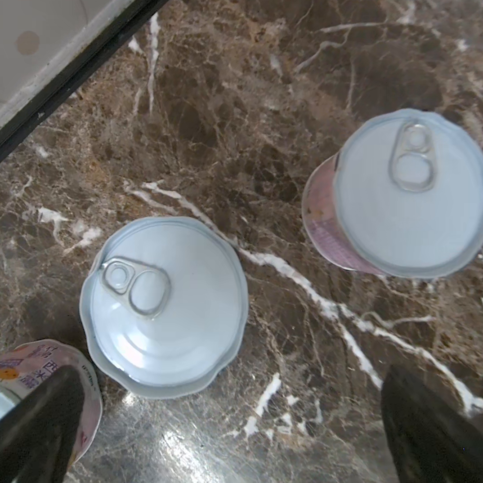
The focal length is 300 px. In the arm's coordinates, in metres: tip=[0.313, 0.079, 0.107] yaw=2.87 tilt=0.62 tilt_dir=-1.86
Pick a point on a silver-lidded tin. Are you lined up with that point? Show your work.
Silver-lidded tin: at (164, 306)
Going straight down, the gripper lands at: (224, 351)
Offset right in the picture ~ -0.027 m
Offset up in the picture ~ 0.018 m
Picture right, in the arm's axes = (cos(yaw), sin(yaw)) = (cos(2.87), sin(2.87)) = (-0.963, 0.268)
Picture up, in the arm's axes = (-sin(yaw), cos(yaw)) = (-0.268, -0.963)
Move = offset right * picture right + offset up * picture up = -0.027 * (-0.963, 0.268) + 0.018 * (-0.268, -0.963) = (0.021, -0.025) m
Goal = tip + move = (0.313, 0.079) + (0.021, -0.025) = (0.334, 0.054) m
Length of the move = sqrt(0.021**2 + (-0.025)**2) = 0.033 m
Lined up (within 0.02 m)? 0.033 >= 0.02, so no
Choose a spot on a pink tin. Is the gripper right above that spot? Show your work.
Pink tin: at (404, 195)
Going straight down, the gripper lands at: (224, 351)
Offset right in the picture ~ 0.085 m
Offset up in the picture ~ 0.065 m
Picture right, in the arm's axes = (cos(yaw), sin(yaw)) = (cos(2.87), sin(2.87)) = (-0.963, 0.268)
Picture up, in the arm's axes = (-sin(yaw), cos(yaw)) = (-0.268, -0.963)
Move = offset right * picture right + offset up * picture up = 0.085 * (-0.963, 0.268) + 0.065 * (-0.268, -0.963) = (-0.099, -0.040) m
Goal = tip + move = (0.313, 0.079) + (-0.099, -0.040) = (0.214, 0.039) m
Length of the move = sqrt((-0.099)**2 + (-0.040)**2) = 0.107 m
Lined up (within 0.02 m)? 0.107 >= 0.02, so no
